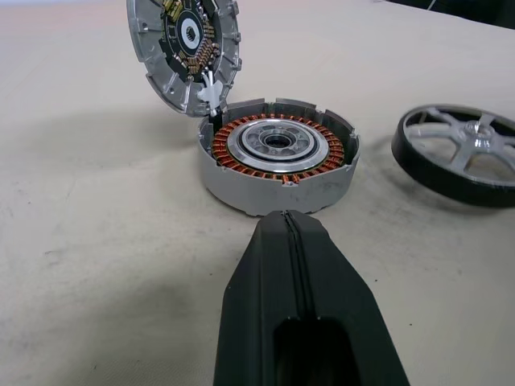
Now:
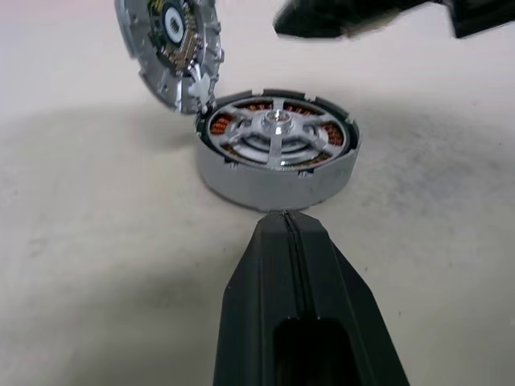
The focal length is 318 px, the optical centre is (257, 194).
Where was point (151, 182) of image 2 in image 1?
[156, 176]
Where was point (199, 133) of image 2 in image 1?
[201, 137]
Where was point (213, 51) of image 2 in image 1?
[230, 59]
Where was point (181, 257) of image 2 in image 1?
[163, 247]
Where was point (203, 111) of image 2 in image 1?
[212, 114]
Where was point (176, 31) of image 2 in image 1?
[192, 39]
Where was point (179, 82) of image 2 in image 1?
[189, 86]
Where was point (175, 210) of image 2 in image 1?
[171, 204]
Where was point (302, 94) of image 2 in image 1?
[314, 106]
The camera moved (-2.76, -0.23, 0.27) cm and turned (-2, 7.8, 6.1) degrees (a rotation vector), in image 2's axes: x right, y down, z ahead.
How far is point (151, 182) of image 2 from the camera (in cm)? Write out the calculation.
In image 1: (156, 176)
Lens distortion: small
With the camera's turn undone = (156, 176) rotated by (2, -7.8, -6.1) degrees = (104, 177)
Parallax in x = 104 - 151 = -47 px
Pixels from centre = 104 - 257 = -153 px
Depth = (focal length · move right - pixels from centre · move ahead) / parallax = (318 · (-2.76) - (-153) · 0.27) / (-47) = (-877.68 - (-41.31)) / (-47) = -836.37 / (-47) = 17.8 cm
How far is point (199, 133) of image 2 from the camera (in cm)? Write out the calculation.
In image 1: (201, 137)
Lens distortion: small
With the camera's turn undone = (201, 137) rotated by (2, -7.8, -6.1) degrees = (148, 132)
Parallax in x = 148 - 199 = -51 px
Pixels from centre = 148 - 257 = -109 px
Depth = (focal length · move right - pixels from centre · move ahead) / parallax = (318 · (-2.76) - (-109) · 0.27) / (-51) = (-877.68 - (-29.43)) / (-51) = -848.25 / (-51) = 16.6 cm
